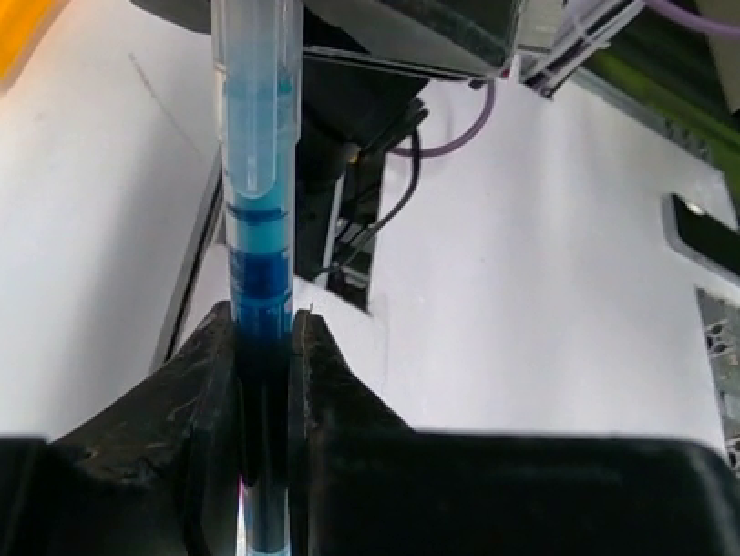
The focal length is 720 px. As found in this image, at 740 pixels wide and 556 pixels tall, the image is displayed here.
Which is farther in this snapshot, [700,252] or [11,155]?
[700,252]

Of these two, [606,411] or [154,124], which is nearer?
[154,124]

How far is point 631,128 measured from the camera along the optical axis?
0.865 meters

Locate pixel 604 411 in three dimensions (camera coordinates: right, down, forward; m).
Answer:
(0.192, 0.109, 0.616)

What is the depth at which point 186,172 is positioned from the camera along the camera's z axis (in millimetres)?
488

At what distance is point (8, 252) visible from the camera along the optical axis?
1.292 ft

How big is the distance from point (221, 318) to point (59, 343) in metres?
0.298

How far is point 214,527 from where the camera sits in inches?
2.88

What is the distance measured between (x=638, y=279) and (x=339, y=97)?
42.4 centimetres

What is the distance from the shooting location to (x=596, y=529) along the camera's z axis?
0.033m

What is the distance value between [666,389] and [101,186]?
1.707 feet

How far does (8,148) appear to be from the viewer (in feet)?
1.382

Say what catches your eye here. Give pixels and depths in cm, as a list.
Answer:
- blue pen [257, 219]: 10.0 cm

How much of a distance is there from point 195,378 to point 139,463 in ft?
0.103

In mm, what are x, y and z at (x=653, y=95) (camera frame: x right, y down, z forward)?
(1158, -751, 3020)

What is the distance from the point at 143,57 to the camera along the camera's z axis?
0.511m

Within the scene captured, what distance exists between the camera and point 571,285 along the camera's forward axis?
0.668 metres

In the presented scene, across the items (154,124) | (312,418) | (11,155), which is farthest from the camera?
(154,124)
